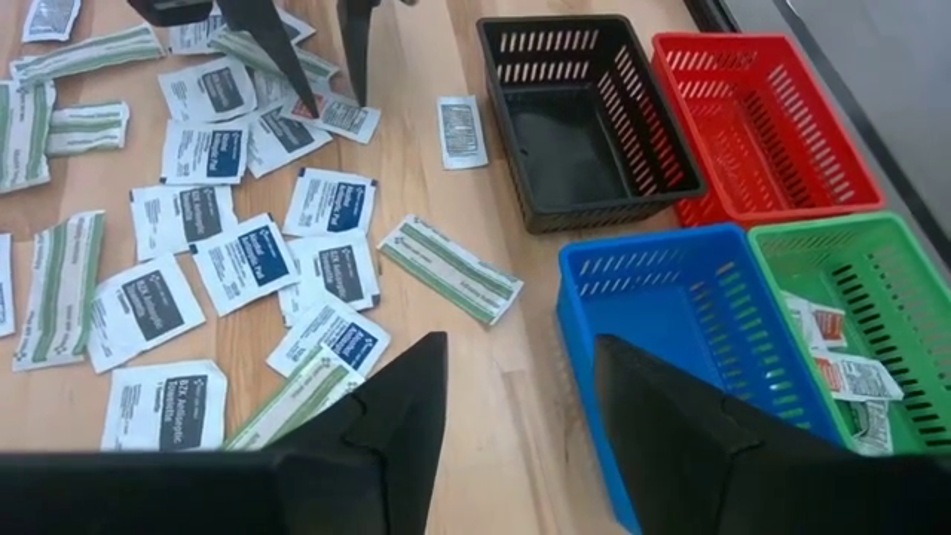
the strips grip opening:
3.4 cm
the strips actual length:
9.0 cm
camera-to-strips distance:
30.2 cm
range to the blue bin:
30.5 cm
the strips seen at (449, 268) to the blue bin seen at (676, 318) dist:
14.7 cm
the packets distance to camera:
28.1 cm
